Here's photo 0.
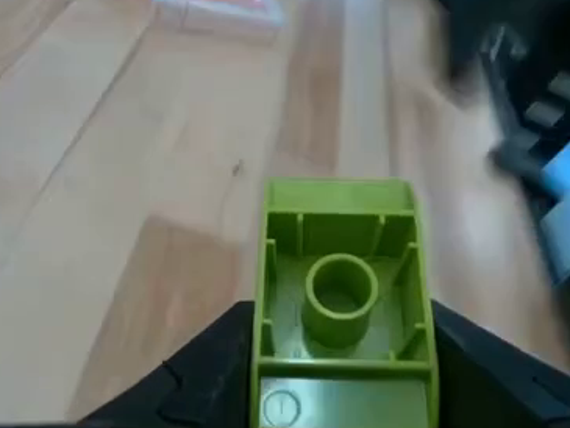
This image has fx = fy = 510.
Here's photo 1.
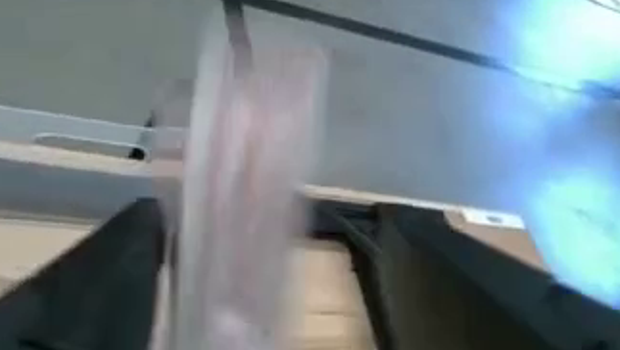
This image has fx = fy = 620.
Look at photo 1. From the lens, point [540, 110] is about 2645mm away.
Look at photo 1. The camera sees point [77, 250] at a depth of 81mm.
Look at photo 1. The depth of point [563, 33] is 3218mm.
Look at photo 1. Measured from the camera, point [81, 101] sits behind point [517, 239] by 937mm.
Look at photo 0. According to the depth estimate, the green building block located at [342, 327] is 93mm from the camera.
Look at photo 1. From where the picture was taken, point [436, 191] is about 1992mm away.
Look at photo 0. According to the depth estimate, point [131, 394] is 65mm from the camera.
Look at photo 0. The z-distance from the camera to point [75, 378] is 168mm.
